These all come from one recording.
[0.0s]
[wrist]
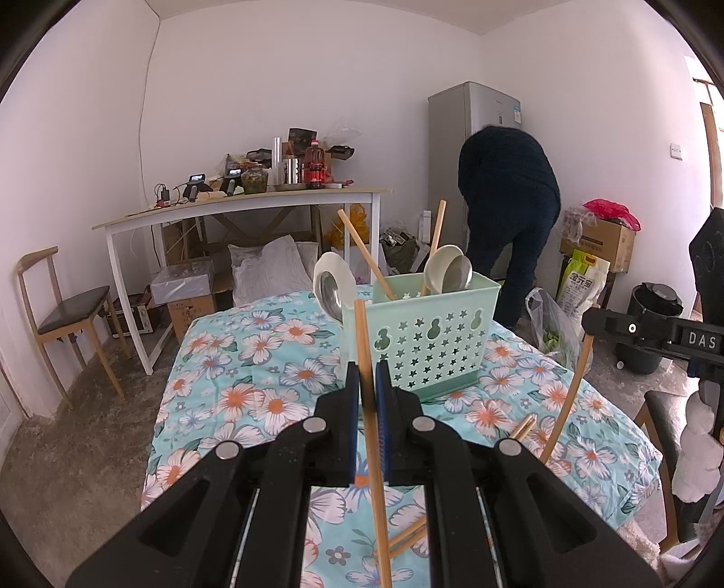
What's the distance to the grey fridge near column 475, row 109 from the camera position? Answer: 150.5 cm
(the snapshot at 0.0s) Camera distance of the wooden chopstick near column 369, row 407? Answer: 10.8 cm
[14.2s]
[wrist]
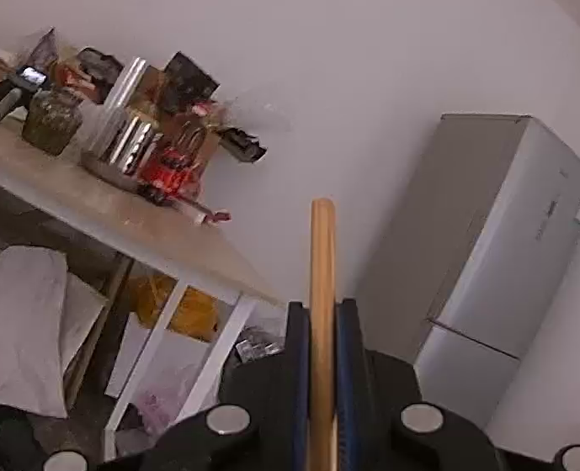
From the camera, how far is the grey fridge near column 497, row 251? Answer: 186.3 cm
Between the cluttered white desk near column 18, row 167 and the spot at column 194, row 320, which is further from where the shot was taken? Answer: The spot at column 194, row 320
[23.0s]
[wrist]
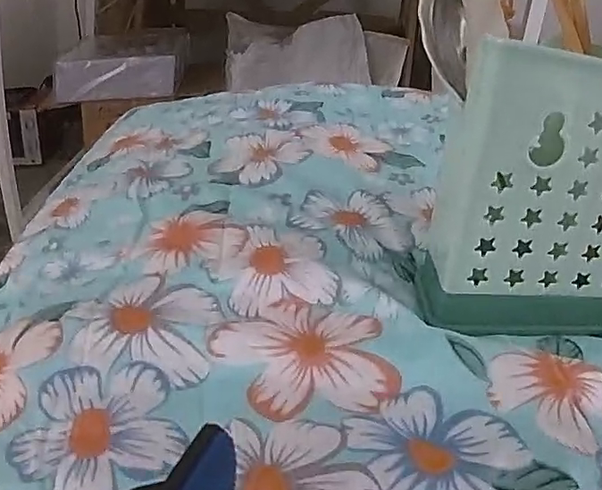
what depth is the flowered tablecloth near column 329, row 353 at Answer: 21.8 cm
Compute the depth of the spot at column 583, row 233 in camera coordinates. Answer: 22.8 cm
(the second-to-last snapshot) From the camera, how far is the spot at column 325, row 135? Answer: 219.7 cm
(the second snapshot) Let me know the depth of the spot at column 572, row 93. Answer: 250.4 cm
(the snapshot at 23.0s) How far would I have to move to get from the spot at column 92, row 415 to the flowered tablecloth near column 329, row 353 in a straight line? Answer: 9.7 cm
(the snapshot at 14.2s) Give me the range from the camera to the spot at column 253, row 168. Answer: 210.8 cm
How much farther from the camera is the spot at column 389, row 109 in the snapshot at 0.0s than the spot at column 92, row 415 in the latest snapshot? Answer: 173.6 cm
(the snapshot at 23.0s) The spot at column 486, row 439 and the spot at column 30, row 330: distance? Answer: 19.1 cm
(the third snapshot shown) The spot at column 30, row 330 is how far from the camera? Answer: 21.4 cm
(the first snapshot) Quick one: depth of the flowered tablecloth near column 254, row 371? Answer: 33.8 cm
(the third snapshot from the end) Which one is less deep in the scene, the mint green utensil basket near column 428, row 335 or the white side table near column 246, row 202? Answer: The mint green utensil basket
